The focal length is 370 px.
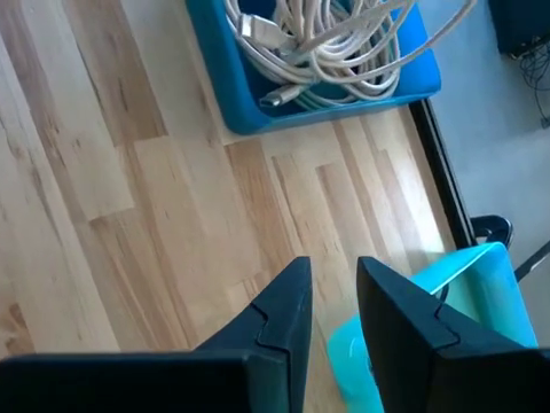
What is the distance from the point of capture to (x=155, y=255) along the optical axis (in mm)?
298

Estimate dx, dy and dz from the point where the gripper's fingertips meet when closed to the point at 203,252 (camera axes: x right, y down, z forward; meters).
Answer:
(-0.078, 0.020, 0.209)

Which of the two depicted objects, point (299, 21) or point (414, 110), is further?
point (414, 110)

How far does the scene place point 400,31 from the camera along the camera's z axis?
43.4 cm

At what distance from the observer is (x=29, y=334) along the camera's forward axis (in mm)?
251

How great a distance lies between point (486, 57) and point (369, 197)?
2395mm

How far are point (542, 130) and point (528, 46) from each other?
1.909ft

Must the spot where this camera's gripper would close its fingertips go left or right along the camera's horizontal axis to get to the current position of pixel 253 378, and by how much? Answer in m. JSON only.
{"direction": "left", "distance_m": 0.021}

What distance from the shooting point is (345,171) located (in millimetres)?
410

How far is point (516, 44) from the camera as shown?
7.543 feet

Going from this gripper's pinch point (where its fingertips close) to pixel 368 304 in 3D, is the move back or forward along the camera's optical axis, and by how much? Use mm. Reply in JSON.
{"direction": "back", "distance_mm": 18}

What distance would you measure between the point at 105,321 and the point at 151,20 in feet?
0.818

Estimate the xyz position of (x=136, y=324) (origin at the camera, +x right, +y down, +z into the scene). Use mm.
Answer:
(-102, 87, 283)

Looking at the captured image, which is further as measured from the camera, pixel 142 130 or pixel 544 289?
pixel 544 289

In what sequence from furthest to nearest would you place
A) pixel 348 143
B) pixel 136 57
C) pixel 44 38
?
pixel 348 143, pixel 136 57, pixel 44 38

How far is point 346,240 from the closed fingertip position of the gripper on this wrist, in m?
0.294

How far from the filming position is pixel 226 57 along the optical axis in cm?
29.9

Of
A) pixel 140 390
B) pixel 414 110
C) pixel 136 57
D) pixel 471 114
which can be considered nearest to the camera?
pixel 140 390

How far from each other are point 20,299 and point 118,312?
6.0cm

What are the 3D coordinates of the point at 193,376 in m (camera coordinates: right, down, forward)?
(-0.008, 0.016, 0.035)

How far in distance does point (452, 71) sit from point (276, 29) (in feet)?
6.836

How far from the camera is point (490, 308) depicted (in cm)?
45.7

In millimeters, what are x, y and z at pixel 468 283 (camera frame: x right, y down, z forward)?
(257, 103, 473)

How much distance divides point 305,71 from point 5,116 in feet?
0.760

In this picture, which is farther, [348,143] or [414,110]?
[414,110]

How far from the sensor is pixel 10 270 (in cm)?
25.2

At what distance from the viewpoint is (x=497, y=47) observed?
2.336 metres
